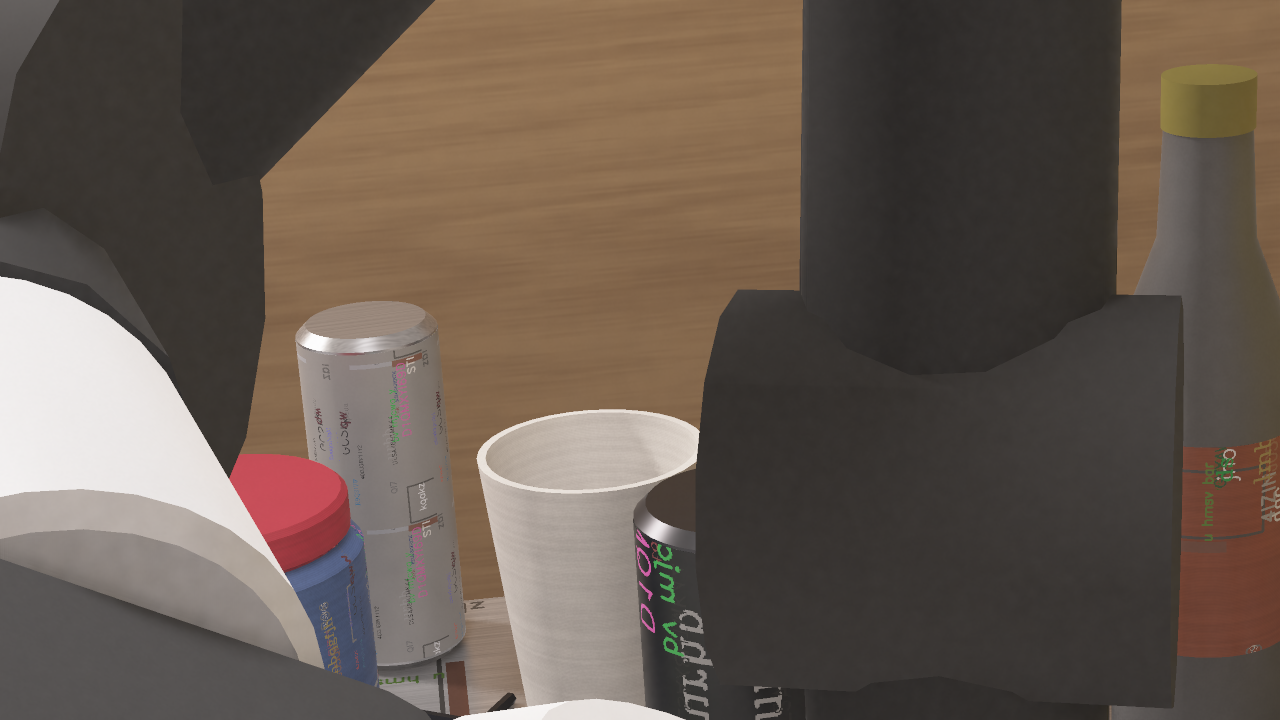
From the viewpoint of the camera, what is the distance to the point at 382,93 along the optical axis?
48.31 inches

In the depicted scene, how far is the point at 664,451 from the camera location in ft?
2.797

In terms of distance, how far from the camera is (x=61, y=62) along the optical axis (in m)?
0.322

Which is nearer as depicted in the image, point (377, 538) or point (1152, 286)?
point (1152, 286)

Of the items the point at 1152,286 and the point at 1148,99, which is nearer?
the point at 1152,286

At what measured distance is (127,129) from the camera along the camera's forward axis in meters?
0.342

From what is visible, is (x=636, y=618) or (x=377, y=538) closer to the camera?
(x=636, y=618)

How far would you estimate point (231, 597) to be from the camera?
258 mm

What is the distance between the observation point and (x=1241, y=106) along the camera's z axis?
76.2 centimetres

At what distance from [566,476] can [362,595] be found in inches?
3.84

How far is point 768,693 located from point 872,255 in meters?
0.256

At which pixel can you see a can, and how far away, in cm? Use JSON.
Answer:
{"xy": [389, 466], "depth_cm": 89.4}

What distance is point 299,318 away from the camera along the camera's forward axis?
49.59 inches

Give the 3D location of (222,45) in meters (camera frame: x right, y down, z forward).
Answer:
(-0.063, -0.047, 0.363)

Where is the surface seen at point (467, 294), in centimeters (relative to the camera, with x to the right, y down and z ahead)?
(-9.0, -3.4, 126.6)

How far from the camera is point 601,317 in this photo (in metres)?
1.278

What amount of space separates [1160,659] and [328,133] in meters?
0.801

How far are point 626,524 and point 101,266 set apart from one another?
0.485 meters
